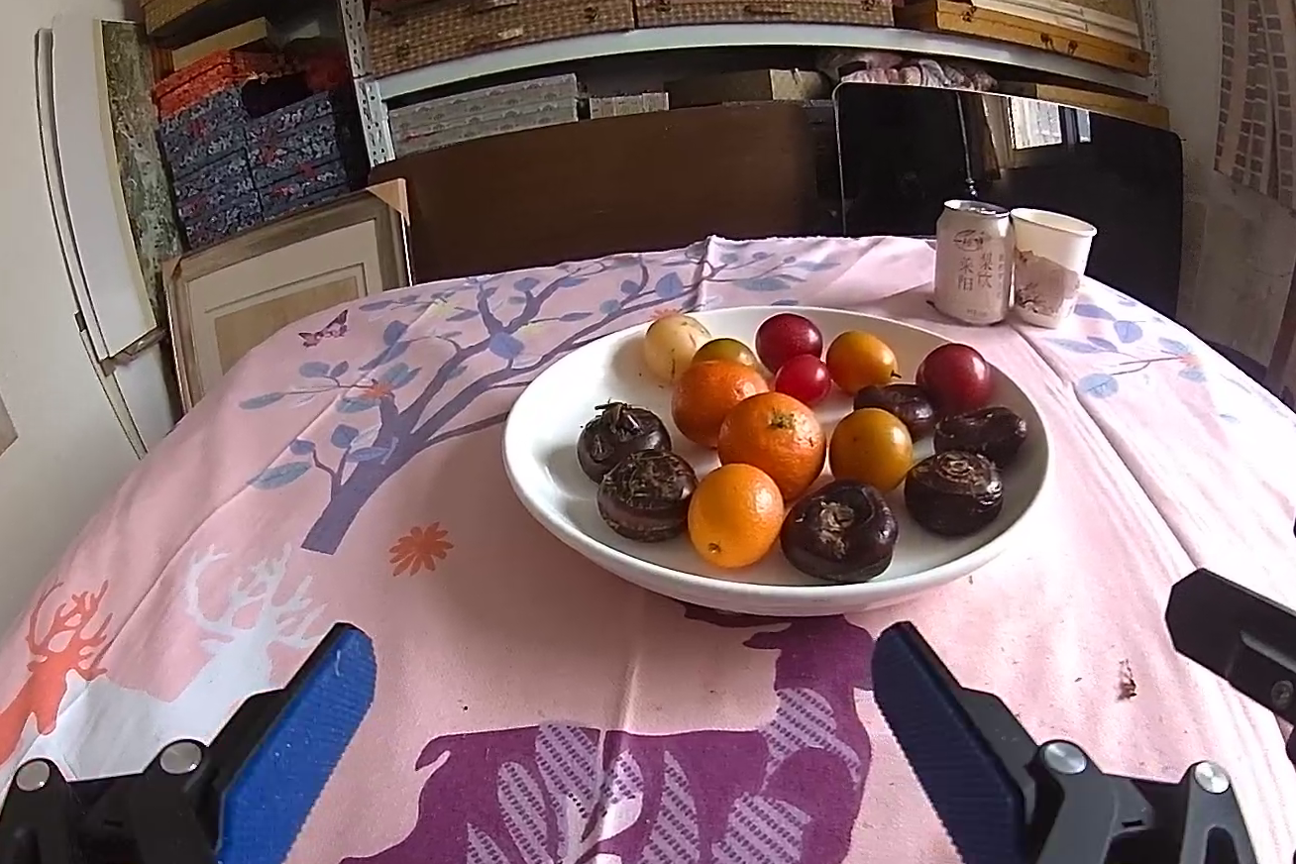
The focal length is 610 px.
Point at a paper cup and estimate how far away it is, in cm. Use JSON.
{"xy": [1051, 245], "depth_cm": 35.2}
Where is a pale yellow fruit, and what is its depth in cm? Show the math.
Pixel: (671, 343)
Opposite edges: (648, 367), (694, 318)
Apparent span = sqrt((694 - 648)**2 + (367 - 318)**2) = 67 px
Physical span ~ 3.9 cm
Distance from the camera = focal length * physical span / apparent span = 610 * 3.9 / 67 = 35.5 cm
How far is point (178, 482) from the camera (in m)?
0.337
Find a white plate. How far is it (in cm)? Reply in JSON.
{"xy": [544, 423], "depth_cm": 30.3}
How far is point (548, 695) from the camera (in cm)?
19.8
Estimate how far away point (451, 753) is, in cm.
18.0
